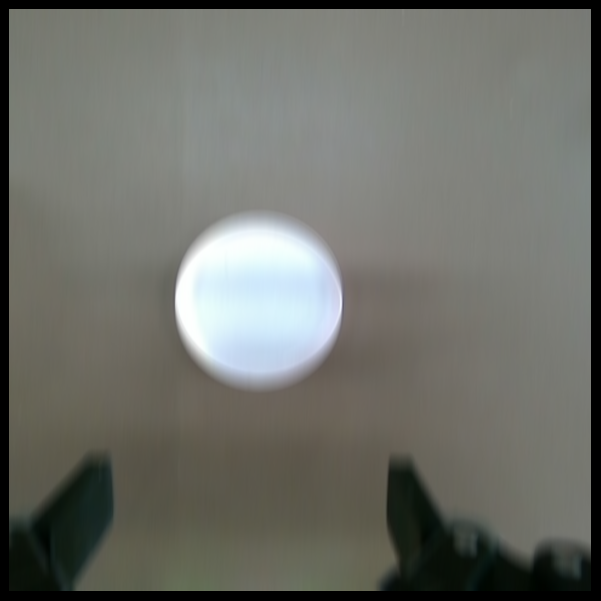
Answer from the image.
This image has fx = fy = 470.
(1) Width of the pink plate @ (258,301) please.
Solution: Roughly 0.187 m.
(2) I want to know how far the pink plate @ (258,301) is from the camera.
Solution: Approximately 0.538 m.
